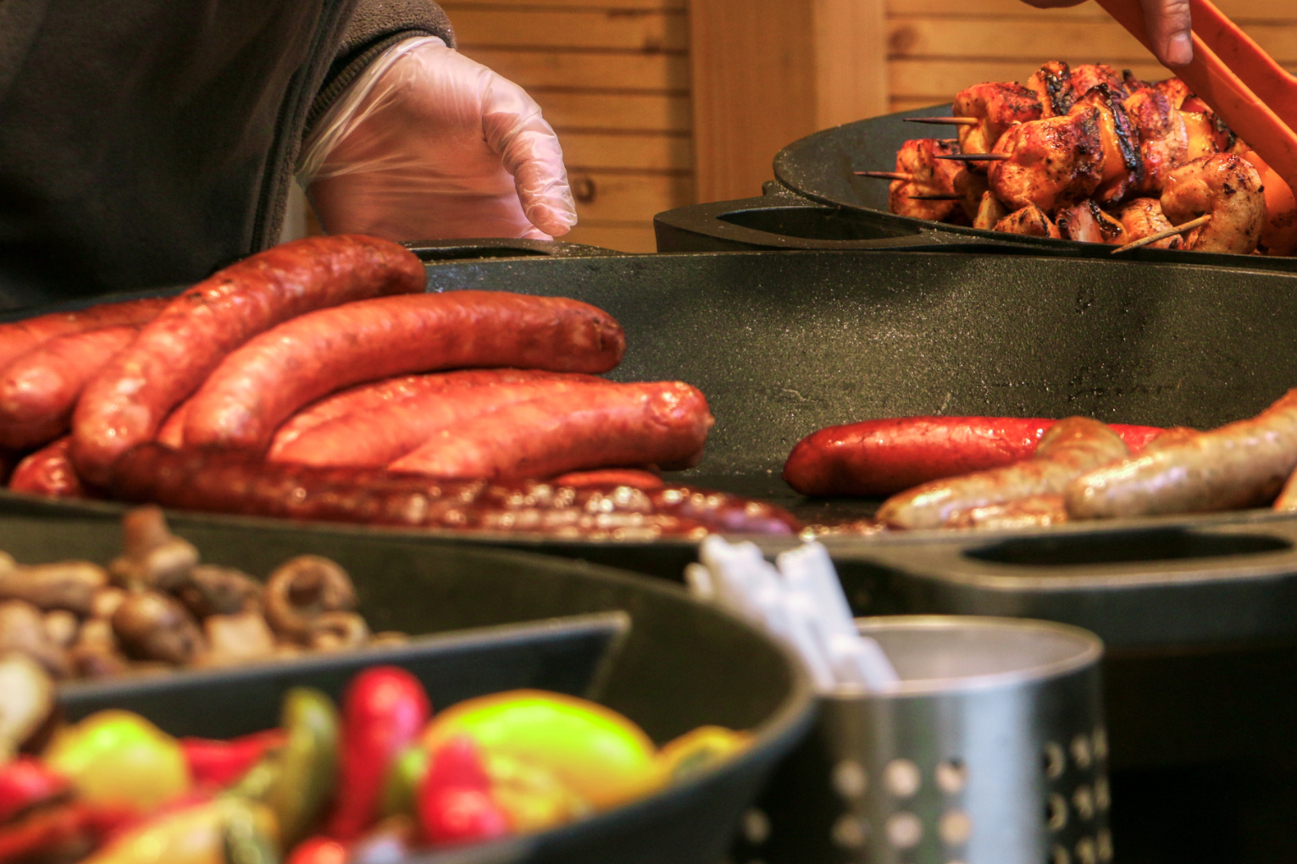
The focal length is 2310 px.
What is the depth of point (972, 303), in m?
0.925
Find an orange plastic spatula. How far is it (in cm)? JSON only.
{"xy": [1274, 120], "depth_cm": 97.6}
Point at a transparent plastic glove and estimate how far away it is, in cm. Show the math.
Position in the image: (435, 154)
Edges: (311, 138), (565, 174)
Apparent span = sqrt((565 - 311)**2 + (174 - 138)**2) = 257 px
Real span ~ 13.4 cm
Distance = focal length * real span / apparent span = 2310 * 13.4 / 257 = 120.4 cm
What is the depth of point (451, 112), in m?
1.201
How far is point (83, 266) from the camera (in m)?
0.915
